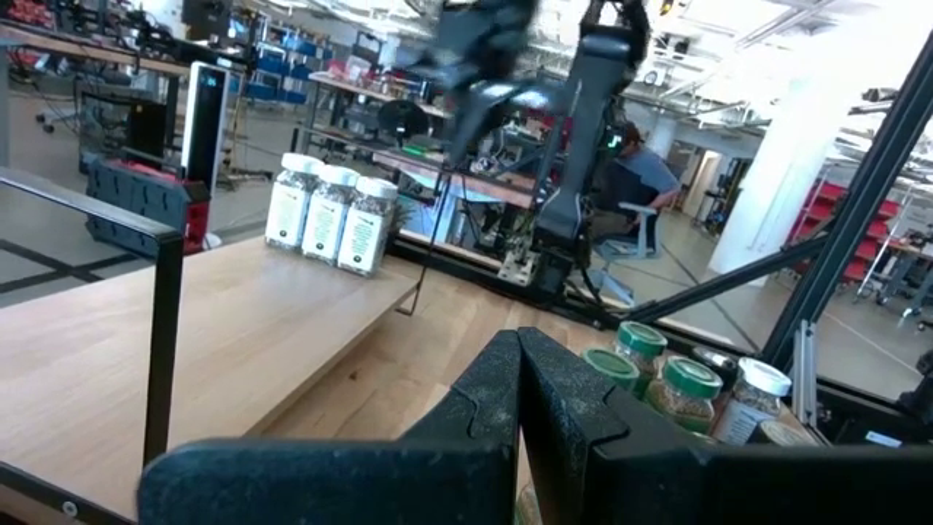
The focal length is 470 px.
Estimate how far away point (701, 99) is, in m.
4.104
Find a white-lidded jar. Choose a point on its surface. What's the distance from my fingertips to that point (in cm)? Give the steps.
Where the fingertips would meet: pixel (513, 348), depth ~ 11.0 cm
White-lidded jar: pixel (293, 187), depth ~ 53.5 cm
Forward = object depth - fingertip depth = 53.5 - 11.0 = 42.5 cm
Right of the fingertips ~ -21.0 cm
Down from the fingertips ~ -10.8 cm
Distance = sqrt(forward**2 + right**2 + down**2) = sqrt(42.5**2 + (-21.0)**2 + (-10.8)**2) = 48.6 cm
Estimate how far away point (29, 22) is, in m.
2.637
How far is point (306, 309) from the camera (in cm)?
43.4
